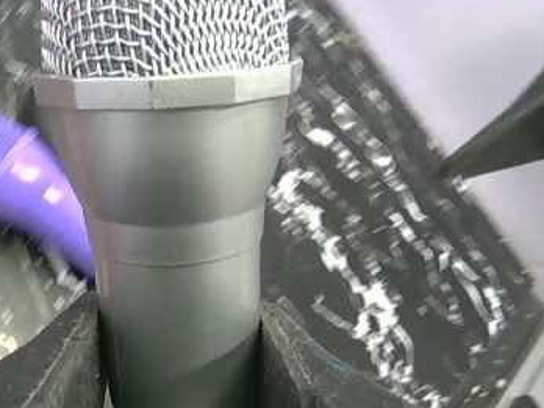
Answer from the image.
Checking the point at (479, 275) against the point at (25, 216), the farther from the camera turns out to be the point at (479, 275).
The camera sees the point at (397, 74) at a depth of 70 centimetres.
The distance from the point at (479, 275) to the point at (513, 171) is 14 centimetres.
